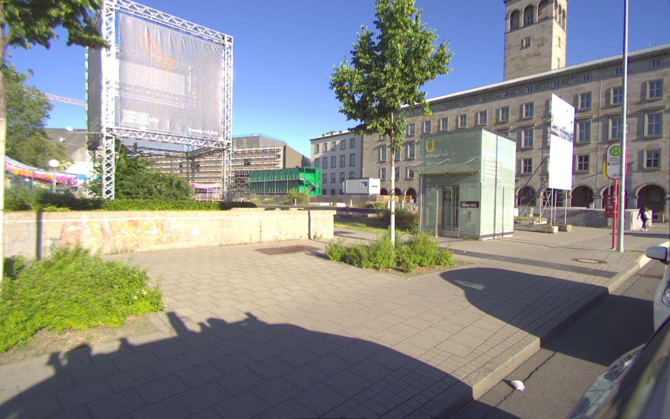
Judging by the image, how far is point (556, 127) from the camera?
57.9ft

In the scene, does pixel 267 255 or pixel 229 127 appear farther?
pixel 229 127

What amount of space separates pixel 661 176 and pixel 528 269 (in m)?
50.0

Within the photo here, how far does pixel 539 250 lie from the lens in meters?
10.4

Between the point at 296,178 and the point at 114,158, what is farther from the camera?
the point at 296,178

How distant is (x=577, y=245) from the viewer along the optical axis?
12.1 m

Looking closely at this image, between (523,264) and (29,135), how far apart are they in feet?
243

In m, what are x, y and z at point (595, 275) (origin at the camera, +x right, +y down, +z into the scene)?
(5.38, 1.37, 7.04)

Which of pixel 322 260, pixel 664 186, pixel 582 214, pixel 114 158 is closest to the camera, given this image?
pixel 322 260

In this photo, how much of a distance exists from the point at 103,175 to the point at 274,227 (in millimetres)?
8997

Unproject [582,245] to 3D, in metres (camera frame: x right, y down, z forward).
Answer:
(8.77, 1.34, 12.04)

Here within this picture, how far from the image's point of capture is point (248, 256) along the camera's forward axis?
308 inches

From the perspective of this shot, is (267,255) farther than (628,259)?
No

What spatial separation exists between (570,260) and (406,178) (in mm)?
62307

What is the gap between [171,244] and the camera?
861cm

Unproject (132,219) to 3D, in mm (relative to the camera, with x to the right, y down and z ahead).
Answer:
(-4594, 320, 8027)

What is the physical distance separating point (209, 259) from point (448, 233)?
419 inches

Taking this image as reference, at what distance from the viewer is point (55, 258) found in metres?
4.65

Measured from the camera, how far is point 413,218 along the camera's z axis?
808 inches

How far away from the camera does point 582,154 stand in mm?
48390

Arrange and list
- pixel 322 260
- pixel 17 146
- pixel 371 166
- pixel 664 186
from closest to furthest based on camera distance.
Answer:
pixel 322 260 < pixel 664 186 < pixel 17 146 < pixel 371 166

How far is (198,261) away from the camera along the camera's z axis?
716cm

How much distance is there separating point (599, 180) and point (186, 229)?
5492cm
